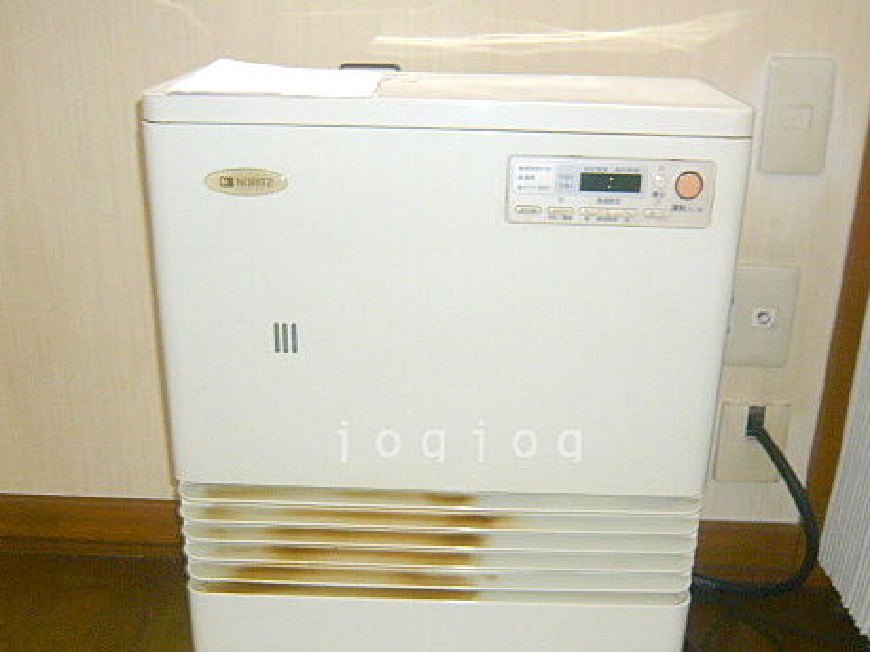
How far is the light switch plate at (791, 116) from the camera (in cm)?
105.3
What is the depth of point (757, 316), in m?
1.135
